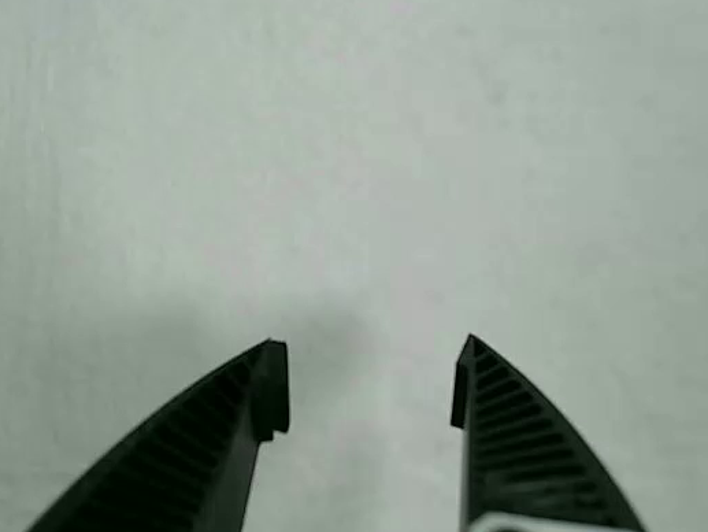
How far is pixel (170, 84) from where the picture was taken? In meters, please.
I'd say 0.176 m.
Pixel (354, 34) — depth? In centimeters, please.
Depth: 17.8 cm.
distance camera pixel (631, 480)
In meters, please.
Looks like 0.167 m.
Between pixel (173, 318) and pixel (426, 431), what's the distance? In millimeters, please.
They're about 74 mm apart.
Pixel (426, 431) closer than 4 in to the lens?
no
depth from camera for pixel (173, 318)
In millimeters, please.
It's 168 mm away.
